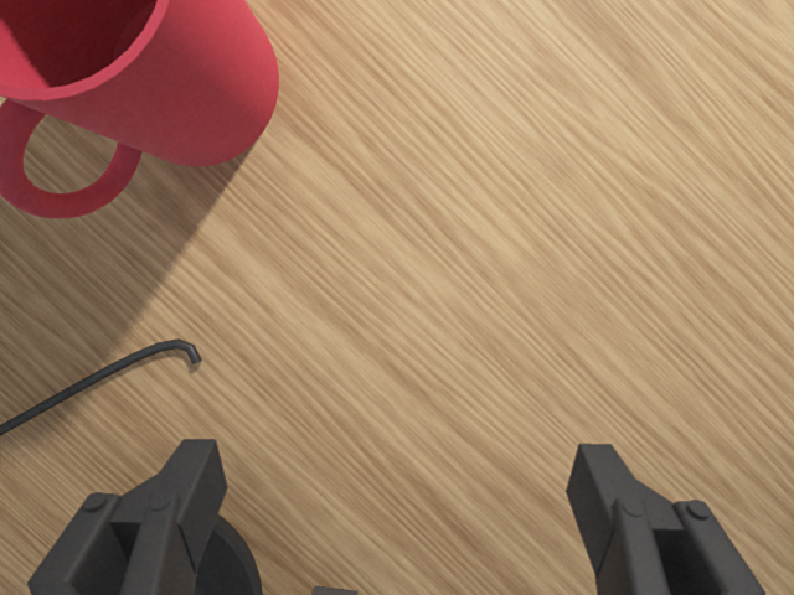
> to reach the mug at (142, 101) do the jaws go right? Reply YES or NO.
NO
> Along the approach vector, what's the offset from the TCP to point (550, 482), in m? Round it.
about 0.07 metres
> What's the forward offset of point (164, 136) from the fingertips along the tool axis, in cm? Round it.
about 9 centimetres
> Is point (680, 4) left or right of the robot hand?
right
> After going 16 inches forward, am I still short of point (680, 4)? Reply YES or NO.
NO
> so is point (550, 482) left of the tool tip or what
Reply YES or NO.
NO
